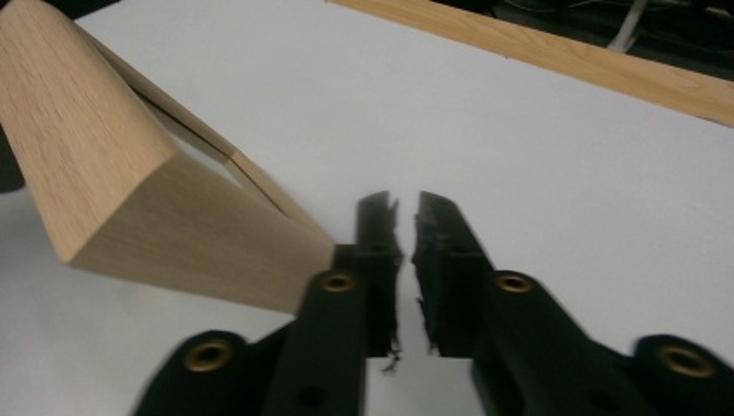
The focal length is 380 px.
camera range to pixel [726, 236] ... 19 cm
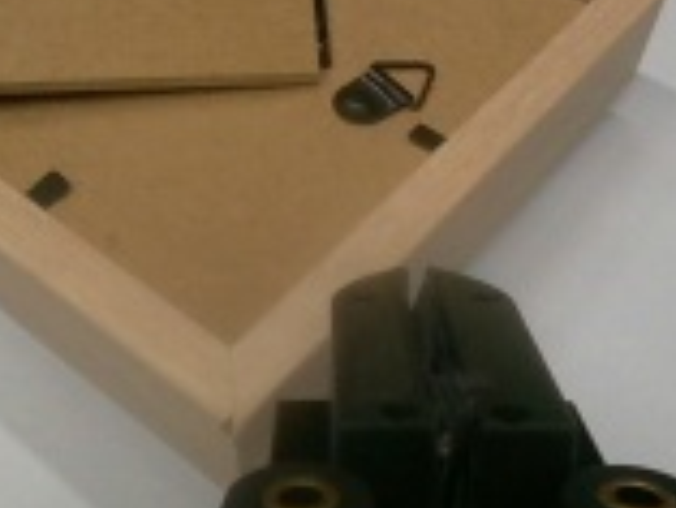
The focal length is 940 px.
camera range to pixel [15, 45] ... 15 cm
